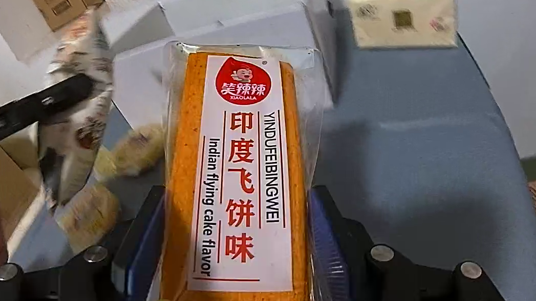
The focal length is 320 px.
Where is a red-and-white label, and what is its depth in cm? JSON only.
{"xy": [240, 226], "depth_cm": 10.1}
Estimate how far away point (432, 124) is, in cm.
25.1
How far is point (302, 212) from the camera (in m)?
0.10
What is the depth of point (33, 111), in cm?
17.9
